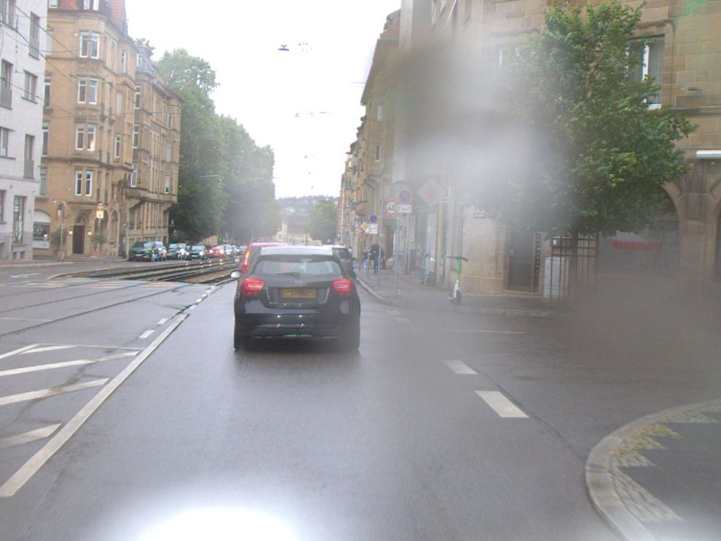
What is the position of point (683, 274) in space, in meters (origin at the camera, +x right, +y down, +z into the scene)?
(8.54, 0.09, 27.11)

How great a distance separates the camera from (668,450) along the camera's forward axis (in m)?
7.17

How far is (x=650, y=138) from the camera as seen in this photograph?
22.2 m

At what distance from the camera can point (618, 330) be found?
1791cm

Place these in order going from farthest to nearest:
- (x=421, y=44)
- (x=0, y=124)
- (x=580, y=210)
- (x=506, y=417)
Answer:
(x=0, y=124) → (x=421, y=44) → (x=580, y=210) → (x=506, y=417)

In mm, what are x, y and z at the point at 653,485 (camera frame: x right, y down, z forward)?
(1759, 1227, 6204)

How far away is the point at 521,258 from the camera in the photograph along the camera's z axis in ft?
103

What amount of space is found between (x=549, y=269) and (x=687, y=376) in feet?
61.3

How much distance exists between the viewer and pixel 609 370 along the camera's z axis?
466 inches

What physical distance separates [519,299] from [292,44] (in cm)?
2369

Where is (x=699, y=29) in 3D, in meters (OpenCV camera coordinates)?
(8.93, -6.06, 26.92)

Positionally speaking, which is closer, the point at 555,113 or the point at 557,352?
the point at 557,352

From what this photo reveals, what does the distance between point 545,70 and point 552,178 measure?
2642 mm

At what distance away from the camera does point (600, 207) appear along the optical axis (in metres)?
23.4

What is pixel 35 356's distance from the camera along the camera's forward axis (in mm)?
12799

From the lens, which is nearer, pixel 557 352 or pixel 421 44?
pixel 557 352

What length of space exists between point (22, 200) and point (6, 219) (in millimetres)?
4042

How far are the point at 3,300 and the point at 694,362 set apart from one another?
15.8 meters

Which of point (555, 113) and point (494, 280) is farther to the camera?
point (494, 280)

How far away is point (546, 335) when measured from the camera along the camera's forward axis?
54.6 feet

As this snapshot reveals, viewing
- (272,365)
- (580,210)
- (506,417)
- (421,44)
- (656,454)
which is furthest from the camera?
(421,44)

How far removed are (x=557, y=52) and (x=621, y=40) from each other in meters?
1.49

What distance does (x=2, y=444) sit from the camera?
743 centimetres
